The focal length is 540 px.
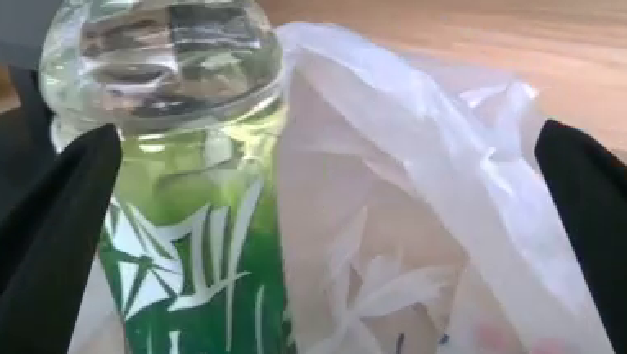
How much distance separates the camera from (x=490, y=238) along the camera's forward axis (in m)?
0.204

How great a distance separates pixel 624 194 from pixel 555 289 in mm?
105

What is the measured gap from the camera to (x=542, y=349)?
20.3cm

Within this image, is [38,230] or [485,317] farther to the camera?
[485,317]

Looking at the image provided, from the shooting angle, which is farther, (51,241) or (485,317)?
(485,317)

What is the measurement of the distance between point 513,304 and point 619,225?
123 millimetres

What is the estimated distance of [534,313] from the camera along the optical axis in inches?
7.90

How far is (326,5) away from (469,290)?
12.32 inches

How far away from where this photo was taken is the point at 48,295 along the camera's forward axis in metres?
0.082

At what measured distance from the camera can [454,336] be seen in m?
0.230

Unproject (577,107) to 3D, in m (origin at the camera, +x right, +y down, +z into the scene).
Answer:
(0.203, -0.054, 0.417)

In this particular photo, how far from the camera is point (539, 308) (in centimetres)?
19.8

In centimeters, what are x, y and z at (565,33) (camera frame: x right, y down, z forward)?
(18.3, -10.4, 39.0)

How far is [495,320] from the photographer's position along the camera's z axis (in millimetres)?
230

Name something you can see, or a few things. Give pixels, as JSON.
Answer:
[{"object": "bottle", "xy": [174, 194]}, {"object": "crumpled bag", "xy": [429, 208]}]

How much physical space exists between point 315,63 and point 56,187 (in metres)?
0.138

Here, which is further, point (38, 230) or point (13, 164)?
point (13, 164)

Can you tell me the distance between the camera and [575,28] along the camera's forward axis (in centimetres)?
38.6
